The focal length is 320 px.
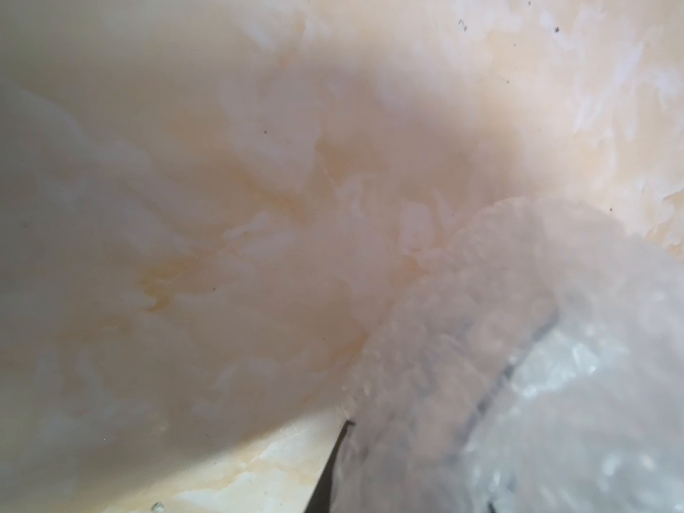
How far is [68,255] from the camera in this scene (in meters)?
0.085

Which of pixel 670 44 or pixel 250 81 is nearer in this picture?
pixel 250 81

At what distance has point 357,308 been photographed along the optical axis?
10.5cm

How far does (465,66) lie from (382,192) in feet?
0.158

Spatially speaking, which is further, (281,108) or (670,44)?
(670,44)

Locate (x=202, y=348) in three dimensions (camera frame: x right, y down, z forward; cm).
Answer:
(-3.7, 2.4, 9.6)

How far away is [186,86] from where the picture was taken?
0.085 metres

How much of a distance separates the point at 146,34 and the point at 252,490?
0.120 m

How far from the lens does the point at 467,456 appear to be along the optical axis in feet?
0.230

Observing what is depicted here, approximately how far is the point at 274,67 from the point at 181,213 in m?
0.043

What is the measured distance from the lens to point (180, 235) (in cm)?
9.0

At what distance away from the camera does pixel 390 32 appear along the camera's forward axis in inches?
3.69

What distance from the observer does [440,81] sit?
0.100 m

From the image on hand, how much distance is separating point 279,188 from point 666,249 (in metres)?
0.195

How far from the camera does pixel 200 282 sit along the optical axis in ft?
0.305

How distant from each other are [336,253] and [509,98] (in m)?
0.080

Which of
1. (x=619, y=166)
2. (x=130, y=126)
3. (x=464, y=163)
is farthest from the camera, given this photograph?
(x=619, y=166)

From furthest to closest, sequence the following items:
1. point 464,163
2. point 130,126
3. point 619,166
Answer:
1. point 619,166
2. point 464,163
3. point 130,126

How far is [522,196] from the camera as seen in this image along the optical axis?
0.116 metres

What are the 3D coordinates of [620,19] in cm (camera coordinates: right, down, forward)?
(11.3, -9.0, 11.4)

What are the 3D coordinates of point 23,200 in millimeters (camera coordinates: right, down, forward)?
(-68, -11, 82)

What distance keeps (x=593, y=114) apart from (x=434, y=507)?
14.4cm
